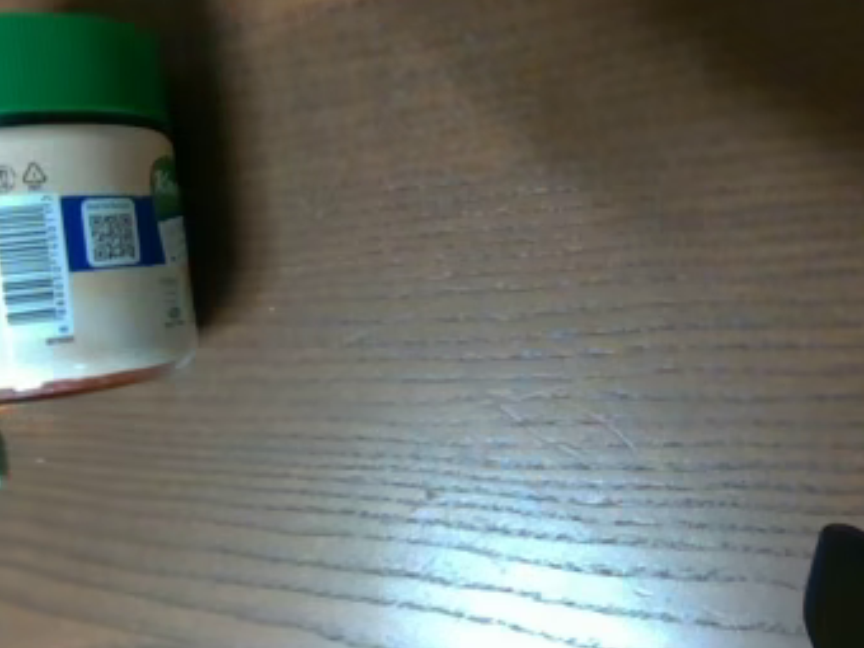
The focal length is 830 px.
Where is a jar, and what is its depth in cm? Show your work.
Position in the image: (31, 166)
Edges: (7, 12), (66, 392)
Size in the image = √((66 − 7)² + (392 − 12)²) = 385 px
True size ≈ 8.4 cm
Distance = focal length × true size ÷ size in the image = 830 × 8.4 ÷ 385 = 18.1 cm
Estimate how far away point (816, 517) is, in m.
0.18
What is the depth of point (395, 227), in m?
0.21
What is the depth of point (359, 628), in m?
0.23
